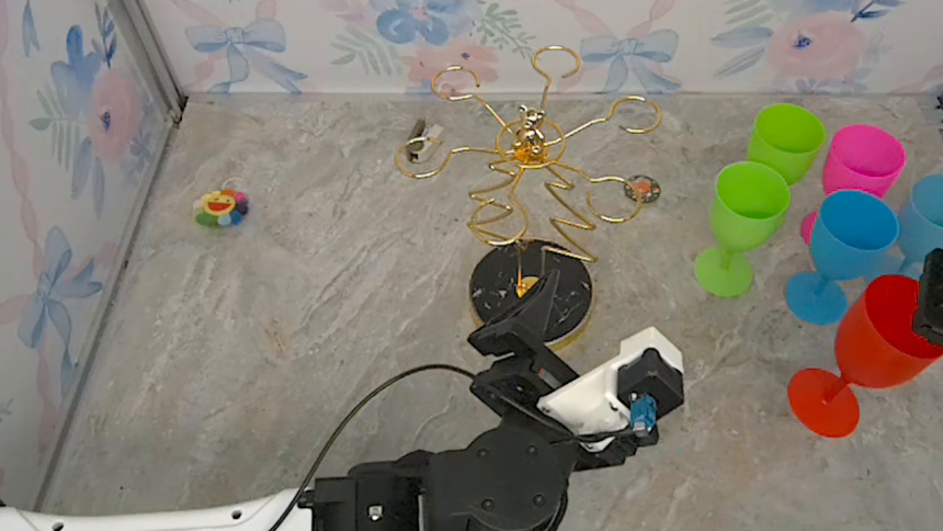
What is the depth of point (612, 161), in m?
1.164
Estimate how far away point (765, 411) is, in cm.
92.7
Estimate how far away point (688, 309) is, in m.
1.015
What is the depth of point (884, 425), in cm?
92.1
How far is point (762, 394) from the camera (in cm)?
94.4
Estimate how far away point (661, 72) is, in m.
1.244
